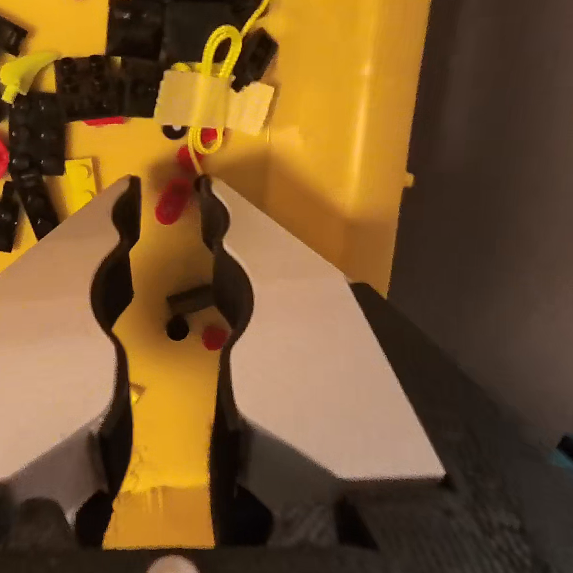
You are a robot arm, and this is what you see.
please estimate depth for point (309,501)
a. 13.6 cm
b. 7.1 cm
b
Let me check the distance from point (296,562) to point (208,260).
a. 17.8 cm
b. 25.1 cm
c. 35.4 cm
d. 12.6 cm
d
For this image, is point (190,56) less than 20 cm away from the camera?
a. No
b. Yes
b
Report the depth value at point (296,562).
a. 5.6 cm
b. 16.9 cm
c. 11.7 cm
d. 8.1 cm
a
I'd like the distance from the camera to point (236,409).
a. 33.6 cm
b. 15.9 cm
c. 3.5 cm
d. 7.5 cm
d
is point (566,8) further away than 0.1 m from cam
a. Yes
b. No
a
